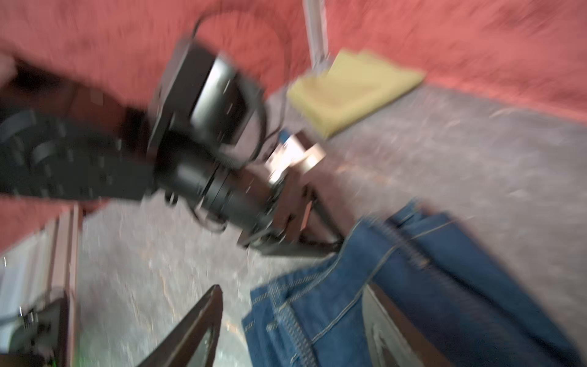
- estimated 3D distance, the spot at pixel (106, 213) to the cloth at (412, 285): 0.53 meters
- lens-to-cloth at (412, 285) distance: 0.19 meters
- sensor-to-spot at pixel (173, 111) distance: 0.14 meters
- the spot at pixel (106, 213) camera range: 0.41 meters
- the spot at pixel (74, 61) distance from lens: 0.35 meters
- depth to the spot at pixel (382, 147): 0.34 meters
